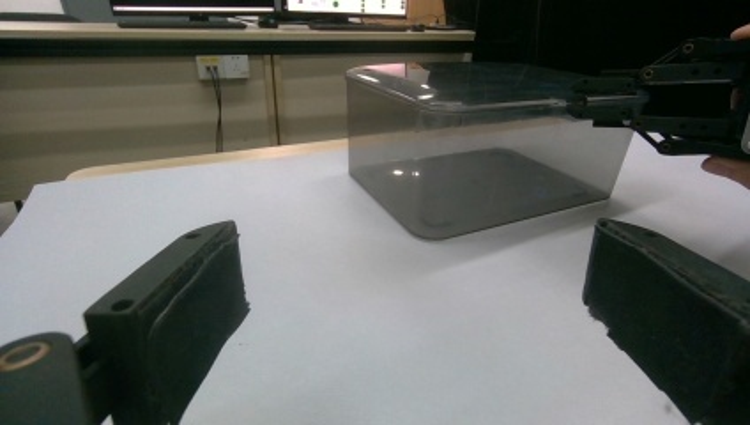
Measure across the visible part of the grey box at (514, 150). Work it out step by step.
True size: about 25.3 cm
Endpoints: (349, 150), (625, 150)
Size in pixels = 625 - 349 = 276 px
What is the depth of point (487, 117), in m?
0.262
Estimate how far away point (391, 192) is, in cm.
32.0
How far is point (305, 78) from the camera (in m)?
1.512
